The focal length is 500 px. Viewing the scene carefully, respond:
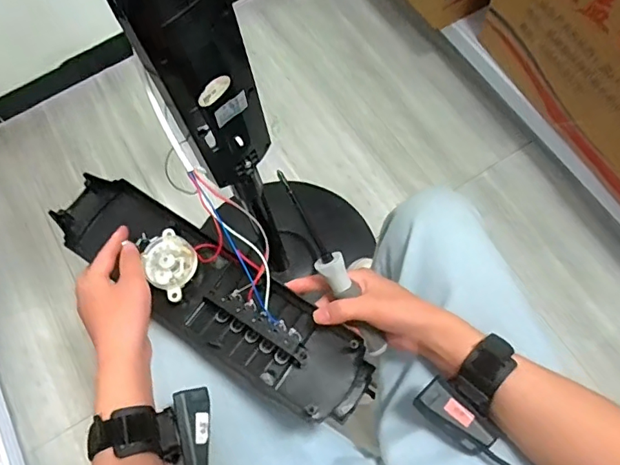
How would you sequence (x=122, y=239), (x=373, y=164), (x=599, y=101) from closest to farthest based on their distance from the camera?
(x=122, y=239), (x=599, y=101), (x=373, y=164)

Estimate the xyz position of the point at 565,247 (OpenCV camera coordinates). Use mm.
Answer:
(568, 32, 1123)

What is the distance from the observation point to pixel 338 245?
1089 millimetres

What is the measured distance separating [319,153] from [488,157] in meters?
0.398

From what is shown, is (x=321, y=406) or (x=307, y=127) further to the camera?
(x=307, y=127)

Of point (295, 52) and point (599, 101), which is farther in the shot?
point (295, 52)

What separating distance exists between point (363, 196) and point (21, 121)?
91.5 cm

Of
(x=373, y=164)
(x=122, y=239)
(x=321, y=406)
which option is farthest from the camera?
(x=373, y=164)

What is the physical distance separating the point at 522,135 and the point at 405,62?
0.381 m

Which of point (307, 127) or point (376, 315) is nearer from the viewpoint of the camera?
point (376, 315)

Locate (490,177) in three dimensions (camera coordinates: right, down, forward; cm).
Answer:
(41.5, -12.7, 116.0)

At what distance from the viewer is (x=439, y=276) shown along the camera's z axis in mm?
526

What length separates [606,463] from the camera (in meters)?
0.377

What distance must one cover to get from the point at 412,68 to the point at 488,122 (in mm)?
257

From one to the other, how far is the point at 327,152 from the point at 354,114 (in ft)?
0.419

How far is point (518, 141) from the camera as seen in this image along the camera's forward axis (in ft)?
3.766

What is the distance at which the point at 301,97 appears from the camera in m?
1.320

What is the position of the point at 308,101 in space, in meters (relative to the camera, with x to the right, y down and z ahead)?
(-0.004, -0.341, 1.315)

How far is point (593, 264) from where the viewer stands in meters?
1.076

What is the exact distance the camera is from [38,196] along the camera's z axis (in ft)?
4.089

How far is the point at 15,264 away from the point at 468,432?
115.0cm

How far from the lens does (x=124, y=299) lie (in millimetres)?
439

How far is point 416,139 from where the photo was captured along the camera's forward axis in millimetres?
1195
